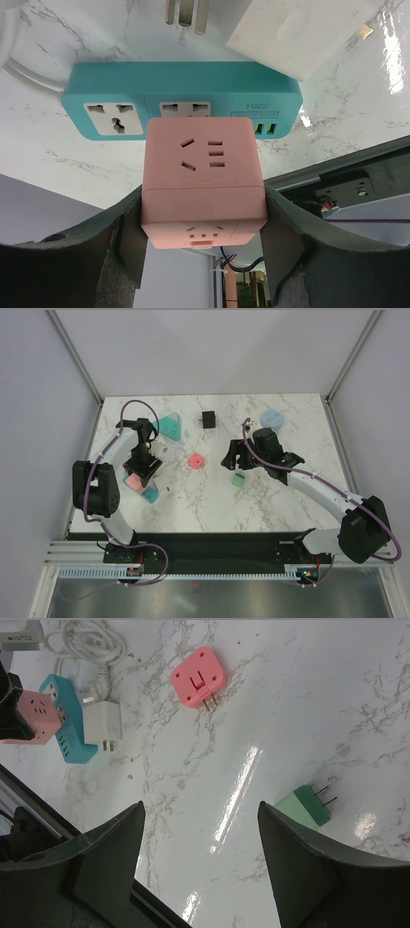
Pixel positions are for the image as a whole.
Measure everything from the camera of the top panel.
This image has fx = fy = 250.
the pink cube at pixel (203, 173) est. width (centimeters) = 5.7
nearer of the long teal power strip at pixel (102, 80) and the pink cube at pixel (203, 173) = pink cube
